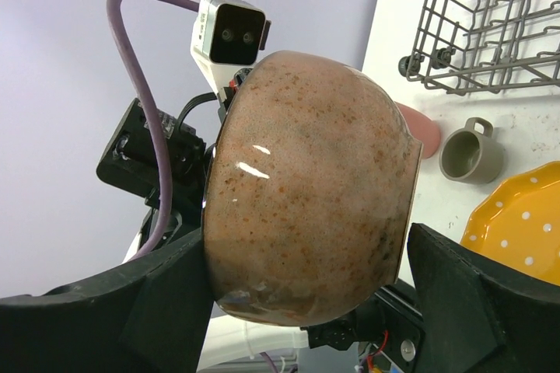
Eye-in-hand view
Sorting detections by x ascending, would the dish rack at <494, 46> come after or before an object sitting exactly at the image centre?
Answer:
After.
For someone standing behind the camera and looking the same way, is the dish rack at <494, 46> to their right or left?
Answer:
Right.
